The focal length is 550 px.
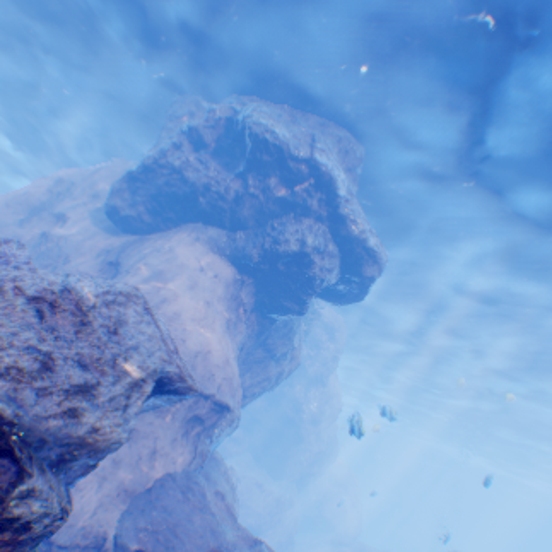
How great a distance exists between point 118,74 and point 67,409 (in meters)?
14.6

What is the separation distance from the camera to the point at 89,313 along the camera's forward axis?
5026 mm

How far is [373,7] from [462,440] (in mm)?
46447

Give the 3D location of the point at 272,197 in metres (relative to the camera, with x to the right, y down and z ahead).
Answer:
(-0.08, -1.81, 13.03)

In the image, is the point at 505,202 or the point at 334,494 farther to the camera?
the point at 334,494

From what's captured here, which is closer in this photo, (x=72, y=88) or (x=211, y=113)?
(x=211, y=113)

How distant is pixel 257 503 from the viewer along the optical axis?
25.7 meters

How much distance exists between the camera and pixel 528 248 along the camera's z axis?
1624cm

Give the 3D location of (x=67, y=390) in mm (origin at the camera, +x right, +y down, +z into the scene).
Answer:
(-1642, 912, 4248)

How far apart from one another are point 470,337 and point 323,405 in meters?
8.67

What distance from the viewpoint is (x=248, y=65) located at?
13874 mm

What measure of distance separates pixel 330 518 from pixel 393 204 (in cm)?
2607

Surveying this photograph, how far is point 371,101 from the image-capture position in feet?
43.4

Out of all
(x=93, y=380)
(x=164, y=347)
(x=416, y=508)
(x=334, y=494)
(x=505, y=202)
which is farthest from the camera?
(x=416, y=508)

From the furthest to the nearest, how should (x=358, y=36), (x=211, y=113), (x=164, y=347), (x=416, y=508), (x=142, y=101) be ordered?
1. (x=416, y=508)
2. (x=142, y=101)
3. (x=211, y=113)
4. (x=358, y=36)
5. (x=164, y=347)

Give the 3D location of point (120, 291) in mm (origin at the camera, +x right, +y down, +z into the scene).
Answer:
(-1608, 175, 5650)

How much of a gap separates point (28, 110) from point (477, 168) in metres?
16.9

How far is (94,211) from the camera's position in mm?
15112

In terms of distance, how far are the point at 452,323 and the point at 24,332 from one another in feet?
73.2

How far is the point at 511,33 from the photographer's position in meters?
10.1

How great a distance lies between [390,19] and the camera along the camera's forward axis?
431 inches

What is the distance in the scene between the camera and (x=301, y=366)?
28.0m

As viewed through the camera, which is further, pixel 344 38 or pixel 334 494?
pixel 334 494
